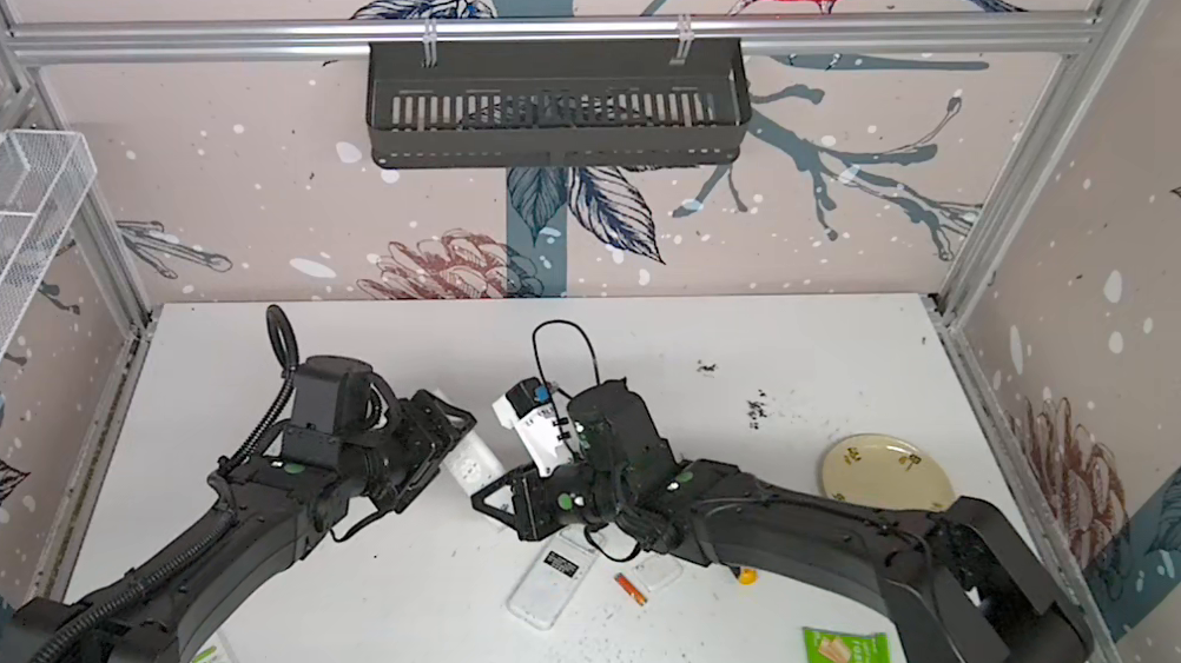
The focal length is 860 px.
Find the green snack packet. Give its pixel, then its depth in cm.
(857, 656), 88.4 cm
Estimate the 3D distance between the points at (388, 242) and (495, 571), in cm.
49.1
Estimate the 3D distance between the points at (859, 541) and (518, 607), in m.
0.45
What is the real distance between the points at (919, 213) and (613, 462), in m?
0.71
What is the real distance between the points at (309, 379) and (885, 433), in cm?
75.4
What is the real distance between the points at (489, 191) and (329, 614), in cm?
57.0
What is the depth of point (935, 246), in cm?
119.9
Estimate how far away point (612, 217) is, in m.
1.17
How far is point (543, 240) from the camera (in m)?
1.19
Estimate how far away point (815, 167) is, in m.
1.11
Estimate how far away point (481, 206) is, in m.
1.15
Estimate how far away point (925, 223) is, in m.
1.17
